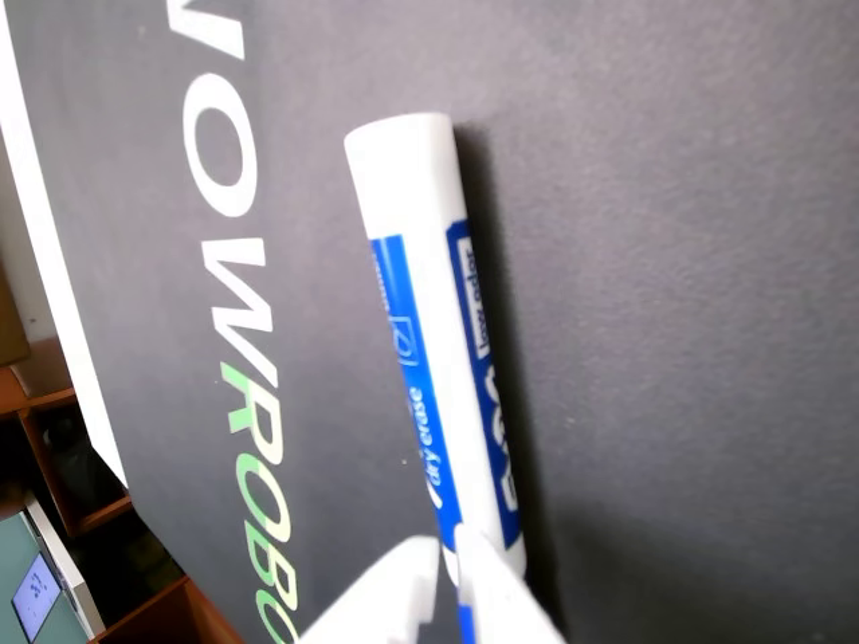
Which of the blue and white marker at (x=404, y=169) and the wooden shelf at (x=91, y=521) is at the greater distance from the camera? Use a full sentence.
Ranking the blue and white marker at (x=404, y=169) and the wooden shelf at (x=91, y=521) by depth, the farther comes out as the wooden shelf.
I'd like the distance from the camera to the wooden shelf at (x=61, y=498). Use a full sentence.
The wooden shelf at (x=61, y=498) appears at a camera distance of 137.4 cm.
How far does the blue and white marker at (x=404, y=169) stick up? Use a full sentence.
The blue and white marker at (x=404, y=169) rises 1.7 cm from the table.
